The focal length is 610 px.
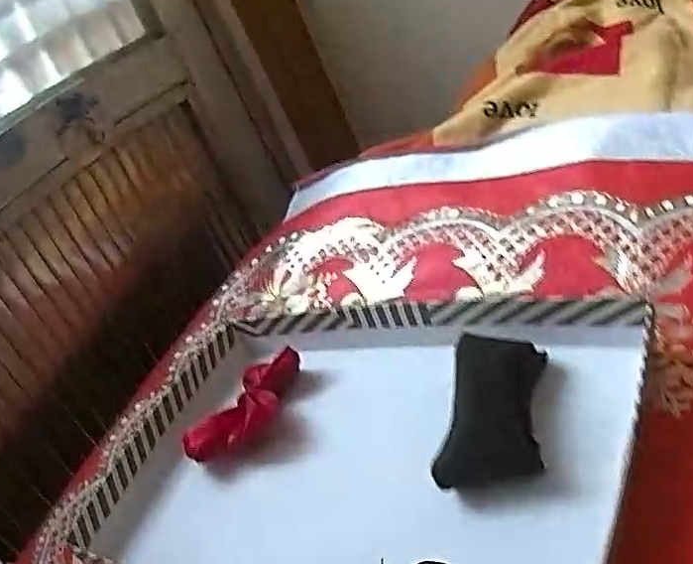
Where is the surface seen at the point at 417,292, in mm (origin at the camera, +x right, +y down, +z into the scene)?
(55, 8, 478)

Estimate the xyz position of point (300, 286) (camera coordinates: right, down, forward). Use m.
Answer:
(-0.042, 0.003, 0.568)

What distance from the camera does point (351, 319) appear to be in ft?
1.432

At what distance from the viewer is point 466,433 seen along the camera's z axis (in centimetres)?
29.1

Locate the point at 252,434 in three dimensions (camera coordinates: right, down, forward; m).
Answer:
(-0.064, 0.099, 0.398)

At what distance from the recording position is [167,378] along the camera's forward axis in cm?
55.7

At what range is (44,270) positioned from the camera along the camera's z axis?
61.8cm

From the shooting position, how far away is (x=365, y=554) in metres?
0.287

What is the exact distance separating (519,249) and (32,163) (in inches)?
20.01

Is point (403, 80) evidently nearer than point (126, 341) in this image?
No

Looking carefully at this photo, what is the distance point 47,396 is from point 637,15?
0.757 metres

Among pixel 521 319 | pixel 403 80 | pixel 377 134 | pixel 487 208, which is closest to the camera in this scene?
pixel 521 319

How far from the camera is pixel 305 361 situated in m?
0.464

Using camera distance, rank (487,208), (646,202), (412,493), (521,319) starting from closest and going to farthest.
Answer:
1. (412,493)
2. (521,319)
3. (646,202)
4. (487,208)

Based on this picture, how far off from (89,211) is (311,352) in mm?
366

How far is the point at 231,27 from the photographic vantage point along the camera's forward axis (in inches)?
32.46

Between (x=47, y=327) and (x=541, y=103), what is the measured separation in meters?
0.543

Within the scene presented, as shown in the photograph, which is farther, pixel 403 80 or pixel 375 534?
pixel 403 80

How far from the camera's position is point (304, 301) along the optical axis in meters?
0.553

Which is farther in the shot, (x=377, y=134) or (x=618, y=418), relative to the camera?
(x=377, y=134)

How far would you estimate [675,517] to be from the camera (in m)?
0.232

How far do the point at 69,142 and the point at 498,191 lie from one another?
467 mm

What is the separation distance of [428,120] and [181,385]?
617 mm
